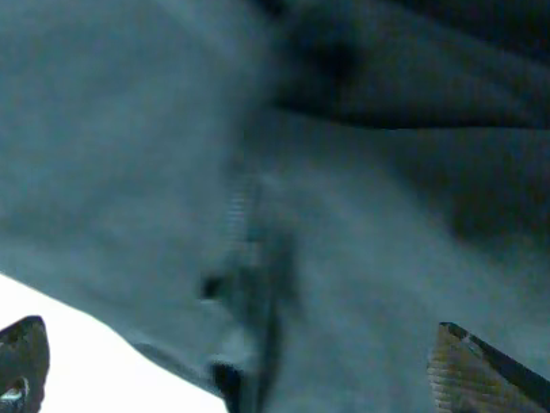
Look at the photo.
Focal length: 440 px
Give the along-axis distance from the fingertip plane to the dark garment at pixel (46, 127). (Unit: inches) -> About 3.9in
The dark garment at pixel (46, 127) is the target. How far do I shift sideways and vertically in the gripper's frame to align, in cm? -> 7.8cm left, 2.2cm up
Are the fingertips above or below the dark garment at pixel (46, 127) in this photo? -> Below
